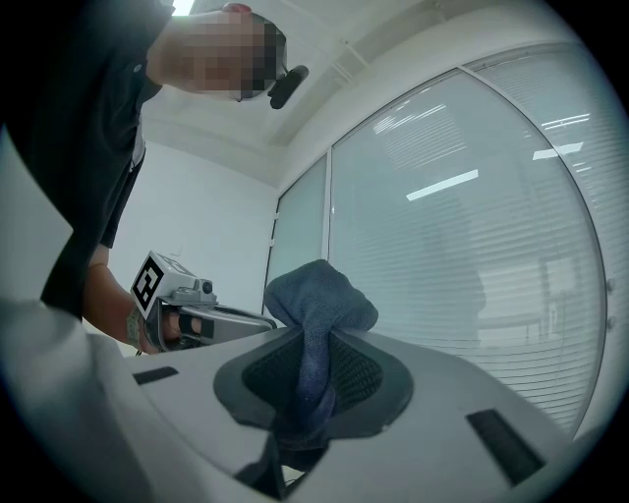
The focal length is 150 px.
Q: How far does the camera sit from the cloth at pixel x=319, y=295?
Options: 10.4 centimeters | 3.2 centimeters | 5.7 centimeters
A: 10.4 centimeters
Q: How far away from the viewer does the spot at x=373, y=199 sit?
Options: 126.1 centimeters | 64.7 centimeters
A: 64.7 centimeters
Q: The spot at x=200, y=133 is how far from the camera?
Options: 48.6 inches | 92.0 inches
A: 48.6 inches
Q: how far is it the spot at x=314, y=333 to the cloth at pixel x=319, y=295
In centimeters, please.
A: 2.7 centimeters
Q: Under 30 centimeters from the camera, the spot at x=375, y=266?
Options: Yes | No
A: No
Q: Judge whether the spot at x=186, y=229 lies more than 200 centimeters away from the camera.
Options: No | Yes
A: No
